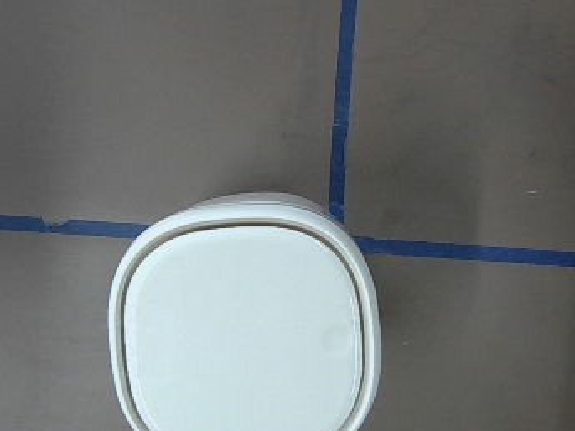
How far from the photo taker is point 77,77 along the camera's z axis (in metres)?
0.49

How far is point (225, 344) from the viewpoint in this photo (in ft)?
1.22

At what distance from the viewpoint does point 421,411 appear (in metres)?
0.51

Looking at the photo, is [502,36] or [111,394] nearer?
[502,36]

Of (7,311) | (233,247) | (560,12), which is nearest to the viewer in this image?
(233,247)

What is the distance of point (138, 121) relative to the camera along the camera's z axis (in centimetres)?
49.5

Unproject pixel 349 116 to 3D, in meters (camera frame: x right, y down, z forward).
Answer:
(0.039, -0.063, 0.491)

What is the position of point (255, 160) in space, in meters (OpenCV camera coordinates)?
(-0.020, -0.035, 0.495)

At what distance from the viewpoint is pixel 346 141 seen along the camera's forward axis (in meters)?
0.49

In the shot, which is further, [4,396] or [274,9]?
[4,396]

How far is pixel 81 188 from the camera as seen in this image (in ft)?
1.64

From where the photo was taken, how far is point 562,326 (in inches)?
19.81

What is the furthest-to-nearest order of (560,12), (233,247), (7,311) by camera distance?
(7,311) → (560,12) → (233,247)

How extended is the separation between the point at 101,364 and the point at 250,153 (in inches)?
6.75

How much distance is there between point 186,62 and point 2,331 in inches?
8.42

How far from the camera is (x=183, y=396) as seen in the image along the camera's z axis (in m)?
0.38

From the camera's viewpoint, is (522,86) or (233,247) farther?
(522,86)

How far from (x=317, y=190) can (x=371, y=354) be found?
0.15 meters

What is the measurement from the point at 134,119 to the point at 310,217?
0.18m

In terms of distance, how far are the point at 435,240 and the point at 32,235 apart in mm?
260

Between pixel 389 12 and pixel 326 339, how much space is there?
0.725 feet

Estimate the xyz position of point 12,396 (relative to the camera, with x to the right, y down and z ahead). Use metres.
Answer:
(-0.183, 0.121, 0.520)

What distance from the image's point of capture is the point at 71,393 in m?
0.52
